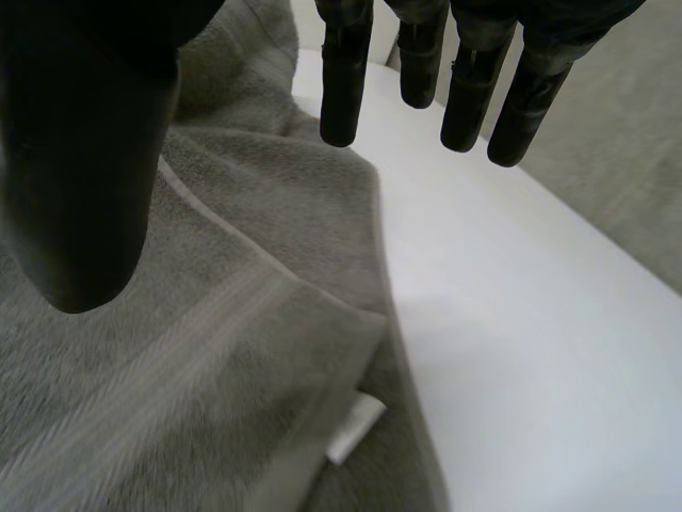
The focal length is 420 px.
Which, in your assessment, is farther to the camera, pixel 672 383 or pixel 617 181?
pixel 617 181

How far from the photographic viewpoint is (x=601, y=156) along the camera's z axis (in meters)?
0.602

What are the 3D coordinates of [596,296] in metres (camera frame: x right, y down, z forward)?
(0.293, 0.049, 0.471)

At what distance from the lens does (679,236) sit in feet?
1.748

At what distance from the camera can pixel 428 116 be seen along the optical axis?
73.4cm

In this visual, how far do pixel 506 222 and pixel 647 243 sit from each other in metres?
0.213

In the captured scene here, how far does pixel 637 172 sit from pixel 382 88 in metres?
0.432

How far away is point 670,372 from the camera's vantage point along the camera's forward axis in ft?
1.375

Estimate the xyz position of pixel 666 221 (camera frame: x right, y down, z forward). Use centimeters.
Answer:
(43.1, -4.1, 54.4)

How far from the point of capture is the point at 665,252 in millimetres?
546

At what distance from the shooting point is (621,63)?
57.0cm

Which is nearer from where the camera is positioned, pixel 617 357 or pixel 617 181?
pixel 617 357

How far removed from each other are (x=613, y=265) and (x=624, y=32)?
12.50 inches

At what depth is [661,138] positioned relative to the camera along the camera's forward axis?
541 mm

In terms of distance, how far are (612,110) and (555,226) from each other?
7.50 inches

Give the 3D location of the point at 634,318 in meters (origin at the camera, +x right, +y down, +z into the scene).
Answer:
(0.332, 0.074, 0.464)

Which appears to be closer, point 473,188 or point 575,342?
point 575,342

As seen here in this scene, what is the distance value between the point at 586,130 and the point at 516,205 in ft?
0.573

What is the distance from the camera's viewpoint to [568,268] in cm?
49.6

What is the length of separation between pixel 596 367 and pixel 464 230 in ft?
0.611

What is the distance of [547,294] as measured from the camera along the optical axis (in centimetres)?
44.3
